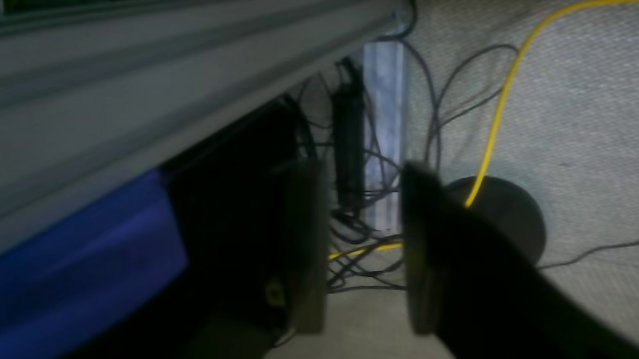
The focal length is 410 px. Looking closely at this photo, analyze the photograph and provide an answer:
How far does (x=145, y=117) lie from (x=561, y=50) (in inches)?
19.84

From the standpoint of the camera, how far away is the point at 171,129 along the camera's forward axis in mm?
199

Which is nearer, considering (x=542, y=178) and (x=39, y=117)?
(x=39, y=117)

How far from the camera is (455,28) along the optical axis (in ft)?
1.762

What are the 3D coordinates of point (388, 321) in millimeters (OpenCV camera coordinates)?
(137, 281, 782)

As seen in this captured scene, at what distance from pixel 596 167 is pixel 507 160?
0.385 feet

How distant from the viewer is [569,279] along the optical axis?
1.996 feet

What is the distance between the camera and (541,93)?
52.2cm

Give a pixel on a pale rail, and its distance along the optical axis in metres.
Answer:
(108, 92), 0.175 metres

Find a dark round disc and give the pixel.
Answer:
(504, 218)

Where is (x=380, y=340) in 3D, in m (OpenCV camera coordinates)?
(0.126, 0.333, 0.812)

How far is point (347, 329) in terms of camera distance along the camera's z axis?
2.719 ft

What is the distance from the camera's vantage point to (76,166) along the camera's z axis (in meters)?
0.163

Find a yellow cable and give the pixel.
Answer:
(510, 76)

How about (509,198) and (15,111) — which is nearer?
(15,111)

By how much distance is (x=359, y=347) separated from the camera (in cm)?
84.2

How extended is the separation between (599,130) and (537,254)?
199 millimetres

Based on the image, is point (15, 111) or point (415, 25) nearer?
point (15, 111)

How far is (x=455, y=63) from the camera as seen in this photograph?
554mm

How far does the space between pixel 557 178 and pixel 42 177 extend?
0.593 m
